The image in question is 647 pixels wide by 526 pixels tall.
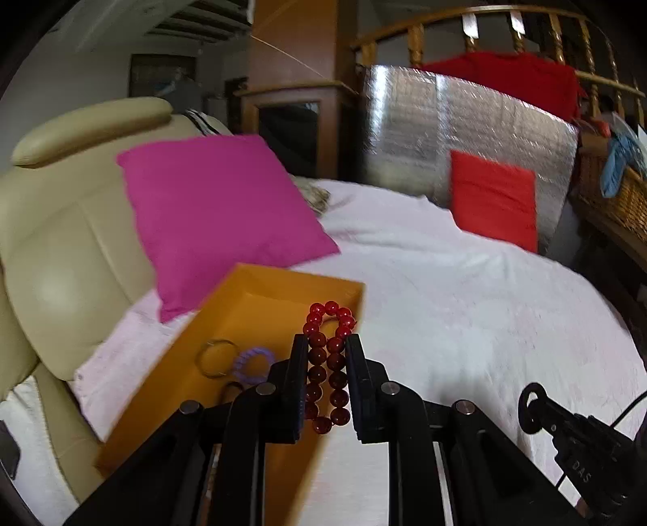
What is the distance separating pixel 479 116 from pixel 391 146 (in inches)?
16.85

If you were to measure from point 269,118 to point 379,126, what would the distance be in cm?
46.5

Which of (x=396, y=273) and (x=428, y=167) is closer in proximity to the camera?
(x=396, y=273)

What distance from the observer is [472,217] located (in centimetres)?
75.9

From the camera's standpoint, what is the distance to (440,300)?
41.1cm

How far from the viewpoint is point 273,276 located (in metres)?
0.369

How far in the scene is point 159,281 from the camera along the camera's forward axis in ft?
1.133

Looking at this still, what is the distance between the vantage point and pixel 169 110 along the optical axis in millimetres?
522

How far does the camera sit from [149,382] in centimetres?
21.1

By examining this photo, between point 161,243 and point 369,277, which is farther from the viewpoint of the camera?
point 369,277

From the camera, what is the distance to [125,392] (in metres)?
0.243

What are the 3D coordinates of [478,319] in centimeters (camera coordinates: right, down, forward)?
(27.0, 7.3, 36.8)

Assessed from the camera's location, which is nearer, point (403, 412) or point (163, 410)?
point (403, 412)

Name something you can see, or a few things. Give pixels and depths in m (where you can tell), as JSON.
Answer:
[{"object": "thin metal ring", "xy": [214, 358]}, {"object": "white bed cover", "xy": [464, 324], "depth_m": 0.361}, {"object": "pink pillow", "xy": [218, 214], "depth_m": 0.386}, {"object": "orange box", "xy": [259, 299], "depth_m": 0.397}, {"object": "tan sofa", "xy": [61, 250]}, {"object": "red cushion", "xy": [493, 200], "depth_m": 0.745}]

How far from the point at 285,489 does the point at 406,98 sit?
1.194 m

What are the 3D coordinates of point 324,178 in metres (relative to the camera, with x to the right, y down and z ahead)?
(0.004, -0.389, 0.924)

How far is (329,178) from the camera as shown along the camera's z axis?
920mm

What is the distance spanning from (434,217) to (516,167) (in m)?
0.585
